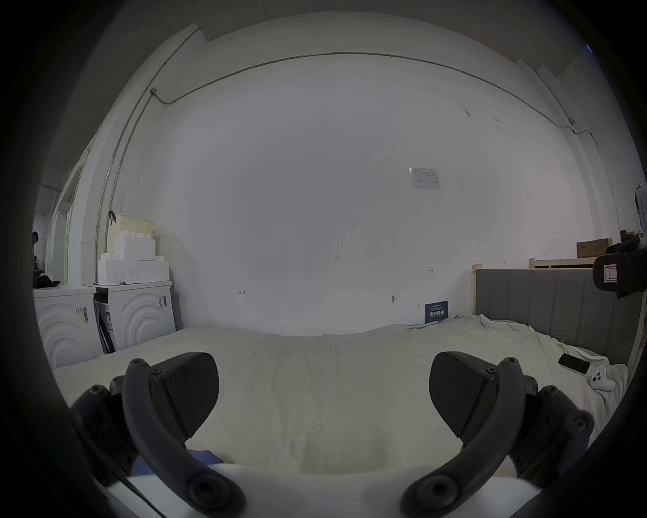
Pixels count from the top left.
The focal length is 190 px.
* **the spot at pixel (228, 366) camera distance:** 63.7 centimetres
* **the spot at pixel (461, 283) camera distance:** 109.7 centimetres
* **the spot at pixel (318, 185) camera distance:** 119.0 centimetres
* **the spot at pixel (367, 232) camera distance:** 115.8 centimetres
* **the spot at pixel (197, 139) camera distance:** 128.7 centimetres
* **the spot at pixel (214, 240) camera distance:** 123.0 centimetres
